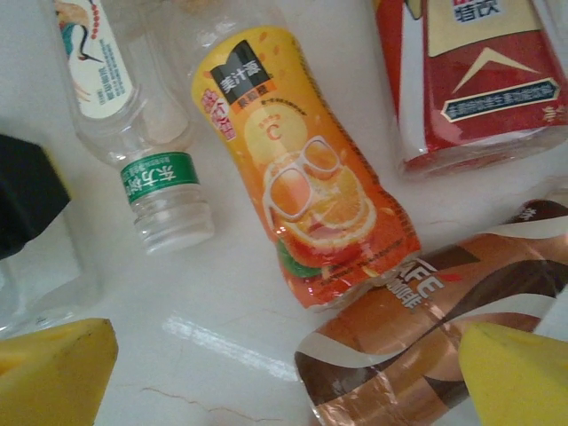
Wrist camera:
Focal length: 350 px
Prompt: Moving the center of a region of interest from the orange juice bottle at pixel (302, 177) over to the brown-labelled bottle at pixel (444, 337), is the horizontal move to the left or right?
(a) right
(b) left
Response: (a)

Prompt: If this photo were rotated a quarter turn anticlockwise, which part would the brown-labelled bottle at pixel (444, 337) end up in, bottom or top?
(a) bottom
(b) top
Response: (b)

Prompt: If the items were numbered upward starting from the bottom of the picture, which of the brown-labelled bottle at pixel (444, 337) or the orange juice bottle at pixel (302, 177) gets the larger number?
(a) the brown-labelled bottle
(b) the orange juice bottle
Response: (b)

